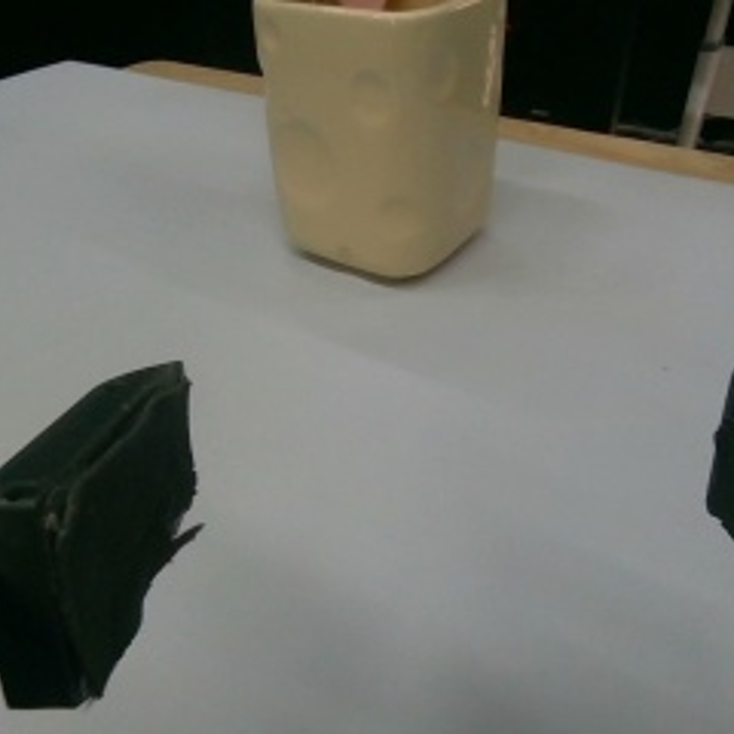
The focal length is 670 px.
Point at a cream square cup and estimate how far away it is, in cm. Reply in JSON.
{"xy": [383, 77], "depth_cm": 23.6}
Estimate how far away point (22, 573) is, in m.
0.063
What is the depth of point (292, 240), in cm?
31.1
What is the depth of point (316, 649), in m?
0.166
